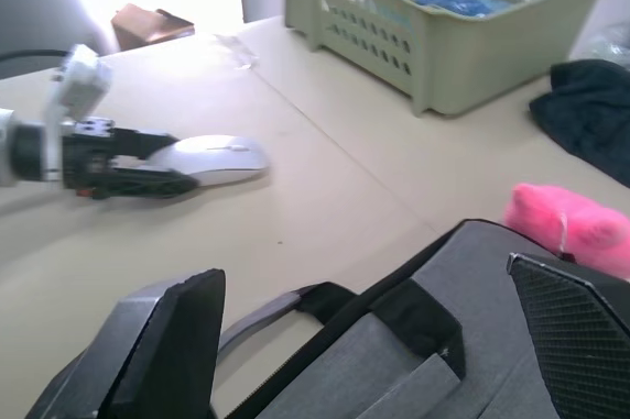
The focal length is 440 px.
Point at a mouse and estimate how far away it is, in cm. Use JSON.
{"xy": [217, 160], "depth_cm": 40.6}
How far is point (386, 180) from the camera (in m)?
0.42
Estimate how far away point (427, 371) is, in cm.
22.9
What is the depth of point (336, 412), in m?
0.22
